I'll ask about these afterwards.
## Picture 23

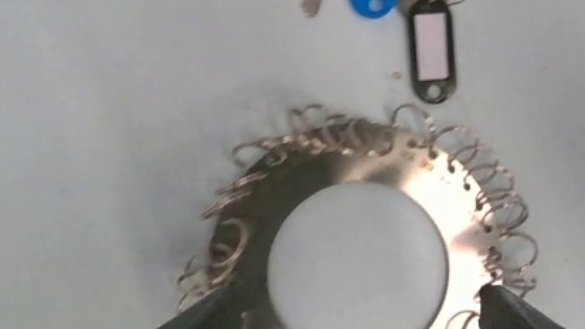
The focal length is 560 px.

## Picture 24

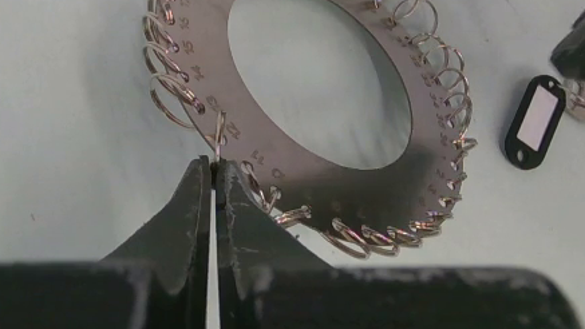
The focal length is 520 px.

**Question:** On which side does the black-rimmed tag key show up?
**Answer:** right

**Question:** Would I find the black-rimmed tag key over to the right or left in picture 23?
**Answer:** right

